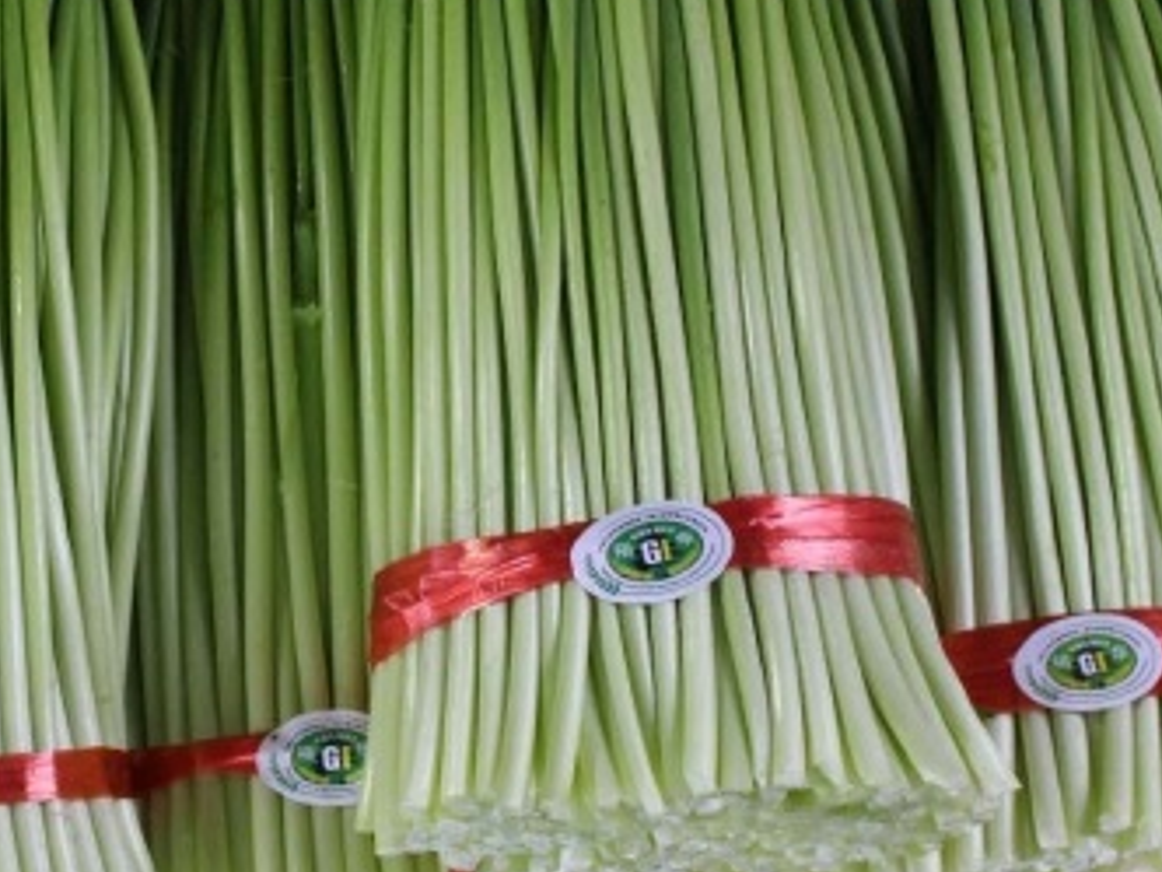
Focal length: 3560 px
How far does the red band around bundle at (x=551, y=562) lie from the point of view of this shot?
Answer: 56.0 cm
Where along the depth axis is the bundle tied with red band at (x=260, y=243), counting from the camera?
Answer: 63.2 cm
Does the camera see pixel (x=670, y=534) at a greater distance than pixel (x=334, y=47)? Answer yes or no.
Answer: no
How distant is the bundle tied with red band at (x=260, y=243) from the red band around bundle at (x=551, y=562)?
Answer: 9.8 cm
